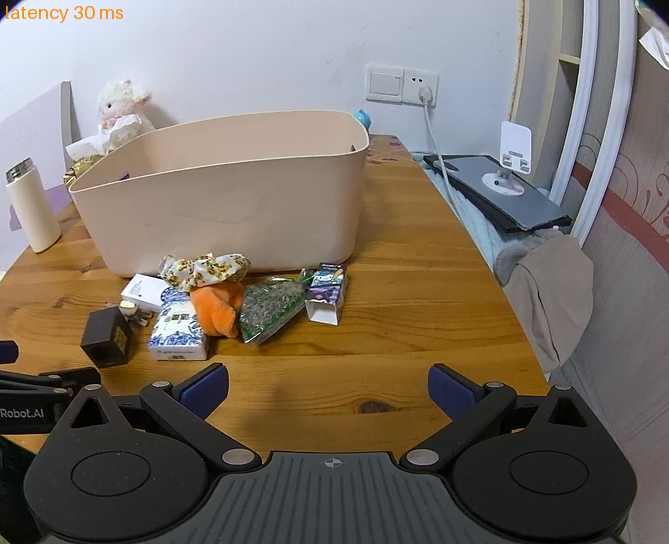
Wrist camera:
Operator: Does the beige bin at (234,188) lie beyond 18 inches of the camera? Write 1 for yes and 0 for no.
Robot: 0
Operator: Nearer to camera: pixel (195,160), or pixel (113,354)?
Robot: pixel (113,354)
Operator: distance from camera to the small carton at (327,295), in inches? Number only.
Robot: 9.5
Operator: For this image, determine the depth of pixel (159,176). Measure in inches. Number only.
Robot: 7.9
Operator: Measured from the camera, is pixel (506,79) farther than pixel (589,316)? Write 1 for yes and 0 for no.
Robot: 1
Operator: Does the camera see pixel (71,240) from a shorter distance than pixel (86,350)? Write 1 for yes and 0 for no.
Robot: 0
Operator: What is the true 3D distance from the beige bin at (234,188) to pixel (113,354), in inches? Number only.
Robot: 6.5
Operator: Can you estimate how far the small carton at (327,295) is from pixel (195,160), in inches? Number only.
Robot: 11.7
